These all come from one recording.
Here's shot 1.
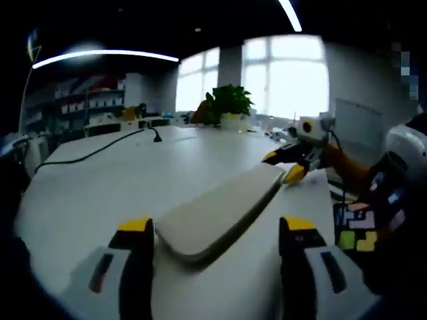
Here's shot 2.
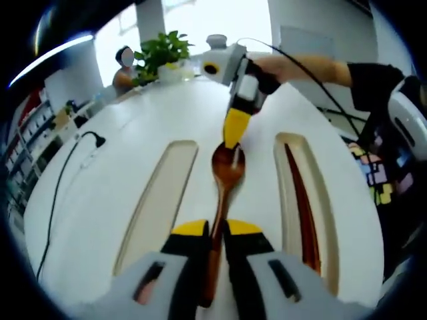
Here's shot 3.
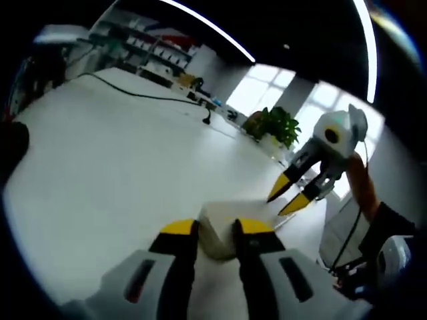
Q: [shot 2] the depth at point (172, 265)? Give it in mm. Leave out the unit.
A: 47
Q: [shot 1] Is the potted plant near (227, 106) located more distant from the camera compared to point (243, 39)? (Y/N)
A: N.
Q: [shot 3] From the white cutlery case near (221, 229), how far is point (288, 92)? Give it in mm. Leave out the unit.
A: 3414
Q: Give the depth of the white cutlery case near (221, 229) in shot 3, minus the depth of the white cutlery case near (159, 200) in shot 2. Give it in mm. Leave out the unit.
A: -52
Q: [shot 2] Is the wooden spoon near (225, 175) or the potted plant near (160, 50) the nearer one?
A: wooden spoon
